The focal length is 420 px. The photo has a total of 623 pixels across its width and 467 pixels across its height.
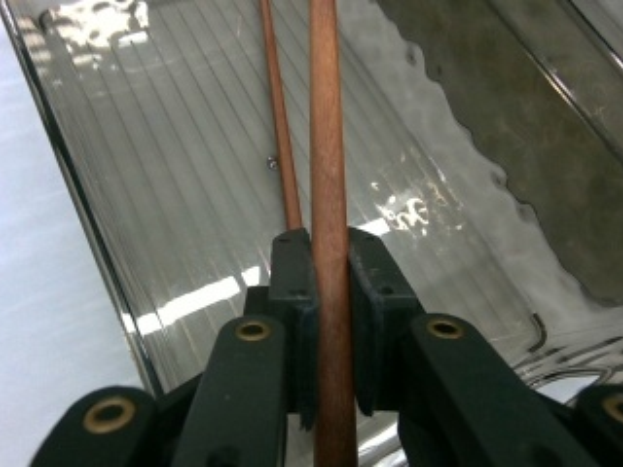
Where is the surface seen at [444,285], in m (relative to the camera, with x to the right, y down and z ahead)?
(0.059, 0.023, 0.192)

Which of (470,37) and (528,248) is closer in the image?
(470,37)

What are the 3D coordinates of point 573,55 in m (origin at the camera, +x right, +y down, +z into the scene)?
(0.100, -0.068, 0.166)

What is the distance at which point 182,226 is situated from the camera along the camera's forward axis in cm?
18.0

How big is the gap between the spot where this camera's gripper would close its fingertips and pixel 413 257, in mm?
91

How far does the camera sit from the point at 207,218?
183mm

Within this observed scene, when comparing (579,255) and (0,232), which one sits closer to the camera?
(0,232)

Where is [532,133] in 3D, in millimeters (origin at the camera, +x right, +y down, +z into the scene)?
(81, -37, 160)

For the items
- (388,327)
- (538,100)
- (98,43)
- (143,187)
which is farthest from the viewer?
(98,43)

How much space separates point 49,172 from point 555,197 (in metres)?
0.21

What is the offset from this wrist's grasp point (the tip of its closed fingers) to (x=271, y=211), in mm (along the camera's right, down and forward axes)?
(-21, -18, 76)

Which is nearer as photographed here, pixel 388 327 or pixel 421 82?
pixel 388 327

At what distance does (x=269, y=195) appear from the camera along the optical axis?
0.19 meters

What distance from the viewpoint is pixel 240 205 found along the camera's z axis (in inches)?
7.41

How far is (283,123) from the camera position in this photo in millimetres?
206

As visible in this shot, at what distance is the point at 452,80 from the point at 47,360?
7.75 inches

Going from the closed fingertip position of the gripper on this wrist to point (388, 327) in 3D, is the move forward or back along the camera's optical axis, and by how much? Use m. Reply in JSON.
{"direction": "back", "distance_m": 0.039}

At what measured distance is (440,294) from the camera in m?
0.19

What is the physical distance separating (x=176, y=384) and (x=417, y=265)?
0.11 m

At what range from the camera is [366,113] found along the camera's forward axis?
0.22 metres

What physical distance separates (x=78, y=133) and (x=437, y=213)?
0.17 m

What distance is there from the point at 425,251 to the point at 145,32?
0.595ft

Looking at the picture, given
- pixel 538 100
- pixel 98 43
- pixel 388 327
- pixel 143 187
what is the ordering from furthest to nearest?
1. pixel 98 43
2. pixel 143 187
3. pixel 538 100
4. pixel 388 327

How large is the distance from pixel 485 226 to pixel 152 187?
0.15 meters

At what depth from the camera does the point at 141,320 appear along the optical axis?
0.16 m

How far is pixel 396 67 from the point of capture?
0.693 ft

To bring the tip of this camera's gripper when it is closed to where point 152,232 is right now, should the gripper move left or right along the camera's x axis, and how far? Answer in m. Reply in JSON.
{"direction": "left", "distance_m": 0.071}
